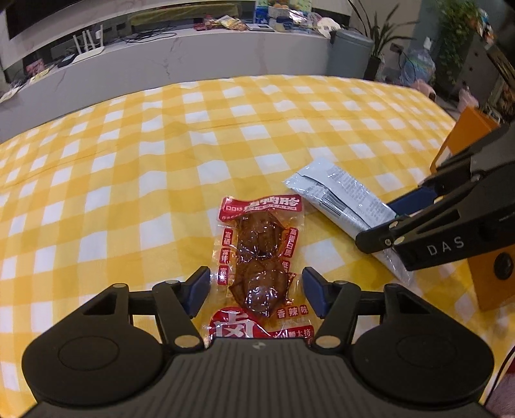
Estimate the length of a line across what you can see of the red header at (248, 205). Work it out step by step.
True size ≈ 6.5 cm
Edge pixels: (220, 209), (301, 199)
Size in pixels = √((301 - 220)² + (209 - 199)²) = 82 px
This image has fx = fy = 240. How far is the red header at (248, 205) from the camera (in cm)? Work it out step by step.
Depth = focal length · true size / size in pixels = 240 · 6.5 / 82 = 19.0 cm
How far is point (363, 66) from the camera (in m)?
1.160
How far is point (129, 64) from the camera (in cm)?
98.0
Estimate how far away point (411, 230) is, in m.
0.120
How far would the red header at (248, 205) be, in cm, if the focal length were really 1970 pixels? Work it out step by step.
Depth = focal length · true size / size in pixels = 1970 · 6.5 / 82 = 156.2 cm
